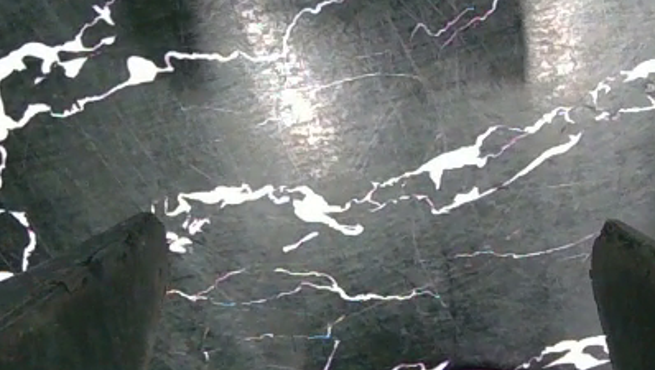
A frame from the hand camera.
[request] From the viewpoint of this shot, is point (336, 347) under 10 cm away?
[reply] no
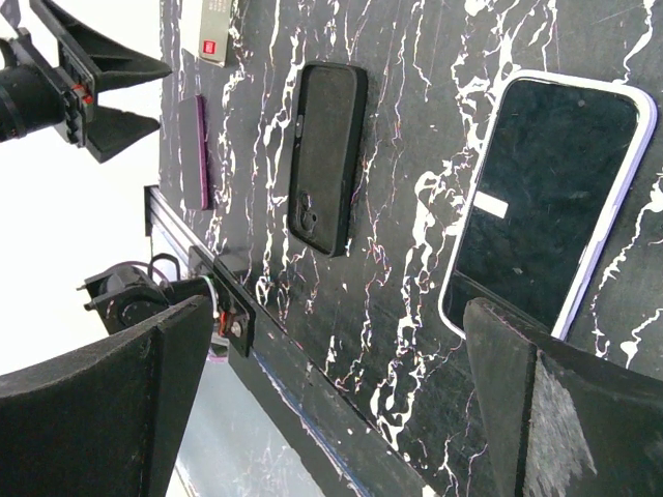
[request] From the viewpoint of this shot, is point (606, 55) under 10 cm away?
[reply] no
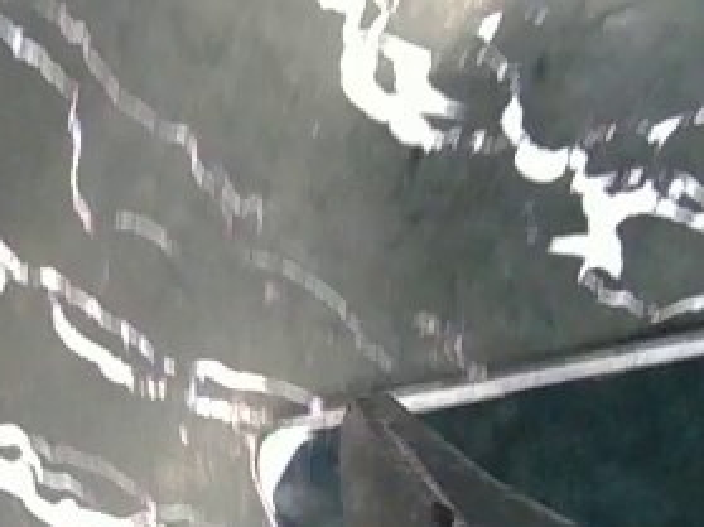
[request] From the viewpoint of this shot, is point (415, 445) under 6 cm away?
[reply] no
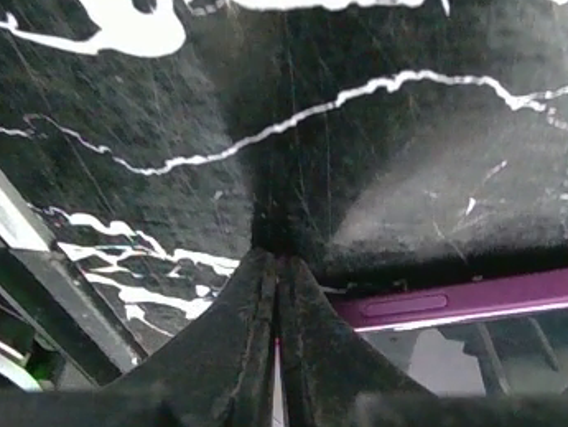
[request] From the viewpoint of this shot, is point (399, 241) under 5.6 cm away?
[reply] no
